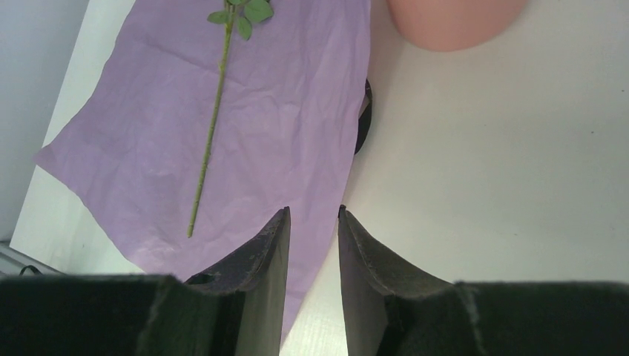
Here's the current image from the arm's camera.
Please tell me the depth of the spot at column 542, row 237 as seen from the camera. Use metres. 0.238
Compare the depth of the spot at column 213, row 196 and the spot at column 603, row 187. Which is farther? spot at column 213, row 196
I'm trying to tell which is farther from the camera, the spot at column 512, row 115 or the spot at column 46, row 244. spot at column 46, row 244
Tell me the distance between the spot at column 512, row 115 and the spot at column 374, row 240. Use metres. 0.228
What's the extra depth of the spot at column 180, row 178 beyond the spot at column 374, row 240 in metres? 0.319
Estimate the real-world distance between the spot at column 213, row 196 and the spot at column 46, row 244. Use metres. 0.376
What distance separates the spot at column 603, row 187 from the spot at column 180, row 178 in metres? 0.434
